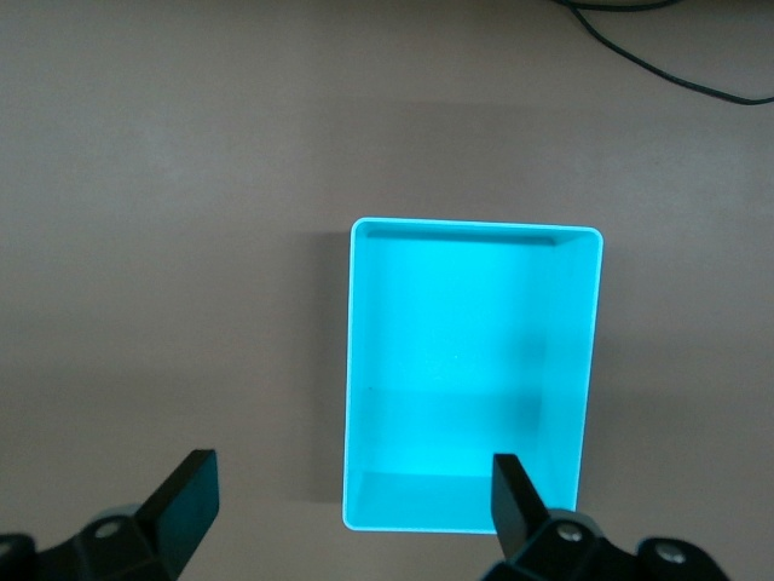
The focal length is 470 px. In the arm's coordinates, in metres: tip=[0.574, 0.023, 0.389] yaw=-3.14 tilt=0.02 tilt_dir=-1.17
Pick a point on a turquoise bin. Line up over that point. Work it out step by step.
Turquoise bin: at (474, 314)
Where the gripper would land: (379, 309)
Error right in the picture ≈ 0.112 m
Error up in the picture ≈ -0.007 m
Picture right, in the arm's axes = (cos(yaw), sin(yaw)) = (cos(-3.14), sin(-3.14)) = (-1.000, -0.002)
Picture up, in the arm's axes = (-sin(yaw), cos(yaw)) = (0.002, -1.000)
Move = error right × picture right + error up × picture up = 0.112 × (-1.000, -0.002) + (-0.007) × (0.002, -1.000) = (-0.112, 0.007) m
New position = tip + move = (0.574, 0.023) + (-0.112, 0.007) = (0.462, 0.030) m
Length of the move = √((-0.112)² + 0.007²) = 0.112 m
Lined up before the move (within 0.02 m)? 0.112 ≥ 0.02, so no
